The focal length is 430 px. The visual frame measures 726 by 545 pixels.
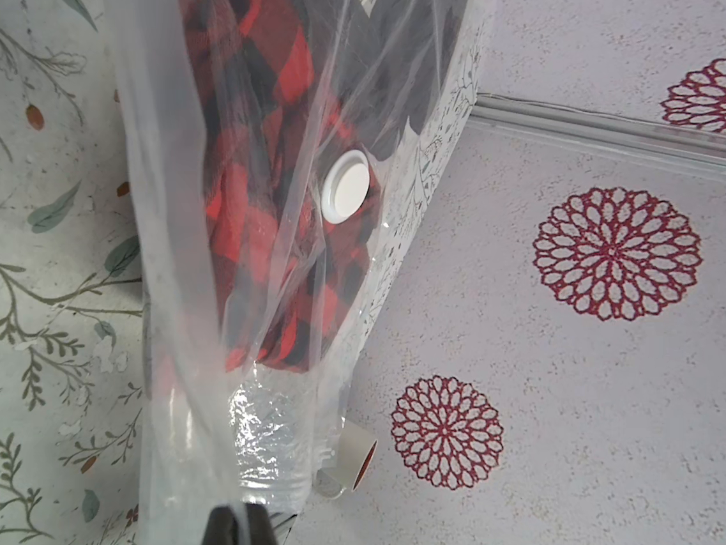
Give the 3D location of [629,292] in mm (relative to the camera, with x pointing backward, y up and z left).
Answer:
(-780, -31, -383)

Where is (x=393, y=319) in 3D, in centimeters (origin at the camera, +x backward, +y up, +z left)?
(-84.3, -8.3, -4.4)

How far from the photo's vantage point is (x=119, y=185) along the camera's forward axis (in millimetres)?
165

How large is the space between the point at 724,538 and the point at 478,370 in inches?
13.04

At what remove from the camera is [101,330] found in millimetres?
180

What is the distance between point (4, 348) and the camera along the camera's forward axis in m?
0.137

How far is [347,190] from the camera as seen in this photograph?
0.304 meters

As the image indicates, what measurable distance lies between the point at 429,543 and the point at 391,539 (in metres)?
0.061

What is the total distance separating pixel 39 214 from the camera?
5.32 inches

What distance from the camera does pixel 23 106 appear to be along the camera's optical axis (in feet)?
0.393

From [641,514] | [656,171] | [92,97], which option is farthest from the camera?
[656,171]

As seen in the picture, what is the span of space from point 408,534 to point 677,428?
1.335 ft

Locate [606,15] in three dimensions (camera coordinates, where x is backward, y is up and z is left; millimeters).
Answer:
(-667, 311, -297)

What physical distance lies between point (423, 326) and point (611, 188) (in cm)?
35.5

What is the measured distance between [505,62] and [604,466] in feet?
1.982

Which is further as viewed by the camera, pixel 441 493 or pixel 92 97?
pixel 441 493

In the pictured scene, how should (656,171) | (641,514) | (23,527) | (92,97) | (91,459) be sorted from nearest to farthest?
(92,97)
(23,527)
(91,459)
(641,514)
(656,171)

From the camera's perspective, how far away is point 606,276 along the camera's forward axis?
2.594 ft

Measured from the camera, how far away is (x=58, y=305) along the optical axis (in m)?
0.154

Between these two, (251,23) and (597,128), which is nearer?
(251,23)

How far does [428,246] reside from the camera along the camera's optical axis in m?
0.861

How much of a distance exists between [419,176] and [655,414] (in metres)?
0.483
